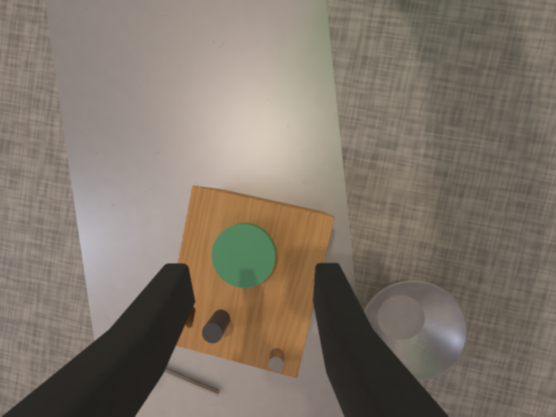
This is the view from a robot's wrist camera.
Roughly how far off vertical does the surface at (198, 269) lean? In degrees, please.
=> 90
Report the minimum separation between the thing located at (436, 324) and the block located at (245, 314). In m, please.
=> 0.049
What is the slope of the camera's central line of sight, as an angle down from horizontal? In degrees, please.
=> 85
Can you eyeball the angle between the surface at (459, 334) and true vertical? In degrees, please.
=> 36
